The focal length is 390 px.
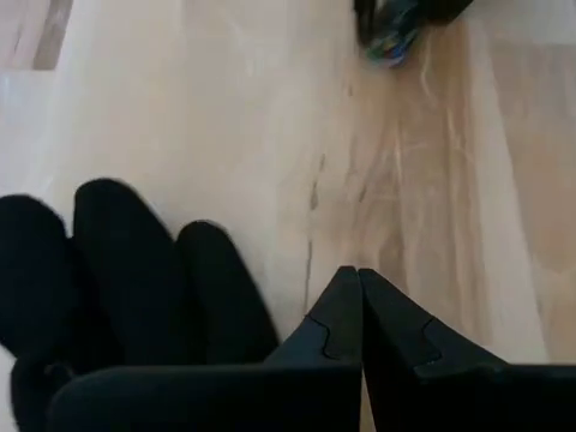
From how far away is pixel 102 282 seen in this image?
111mm

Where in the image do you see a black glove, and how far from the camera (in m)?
[119,276], 0.111 m

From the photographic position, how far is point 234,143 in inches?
5.83

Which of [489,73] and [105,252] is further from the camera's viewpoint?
[489,73]

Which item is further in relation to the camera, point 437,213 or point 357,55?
point 357,55

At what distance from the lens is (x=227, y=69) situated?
160mm

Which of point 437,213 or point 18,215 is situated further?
point 437,213

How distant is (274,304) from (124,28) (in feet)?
0.434

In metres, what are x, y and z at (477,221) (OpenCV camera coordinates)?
(0.068, 0.002, 0.133)

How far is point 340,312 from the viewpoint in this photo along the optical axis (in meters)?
0.075

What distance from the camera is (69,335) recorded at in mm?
103

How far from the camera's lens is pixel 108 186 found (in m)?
0.126

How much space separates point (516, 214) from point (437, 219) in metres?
0.030

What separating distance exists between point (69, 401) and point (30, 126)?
0.485ft

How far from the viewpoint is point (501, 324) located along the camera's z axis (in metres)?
0.120

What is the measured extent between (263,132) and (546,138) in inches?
4.37

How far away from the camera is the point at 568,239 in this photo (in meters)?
0.129

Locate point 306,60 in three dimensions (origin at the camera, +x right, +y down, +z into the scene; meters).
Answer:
(0.008, -0.064, 0.161)
